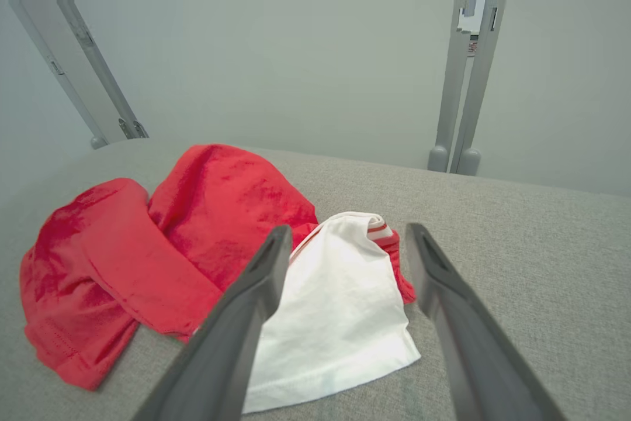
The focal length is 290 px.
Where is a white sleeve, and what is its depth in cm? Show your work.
Position in the image: (338, 304)
Endpoints: (299, 243), (339, 392)
Size in pixels = sqrt((339 - 299)**2 + (392 - 243)**2) = 154 px
Actual size ~ 9.9 cm
Distance from the camera = focal length * actual size / size in pixels = 290 * 9.9 / 154 = 18.6 cm
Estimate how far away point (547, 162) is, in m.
0.594
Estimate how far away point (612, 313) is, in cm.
20.5
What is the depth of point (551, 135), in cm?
55.8
